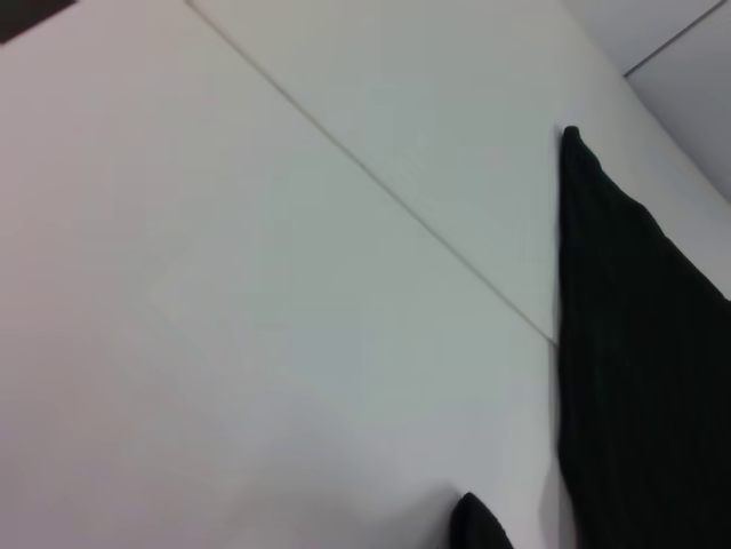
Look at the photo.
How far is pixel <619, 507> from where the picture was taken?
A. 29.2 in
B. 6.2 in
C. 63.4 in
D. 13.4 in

D.

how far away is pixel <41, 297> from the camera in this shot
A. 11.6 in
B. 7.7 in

B.

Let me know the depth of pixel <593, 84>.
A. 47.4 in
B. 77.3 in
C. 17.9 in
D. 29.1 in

D.

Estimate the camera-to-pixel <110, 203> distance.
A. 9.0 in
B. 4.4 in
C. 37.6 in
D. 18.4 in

A.

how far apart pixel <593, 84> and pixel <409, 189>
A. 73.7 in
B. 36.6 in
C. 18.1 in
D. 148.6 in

C.

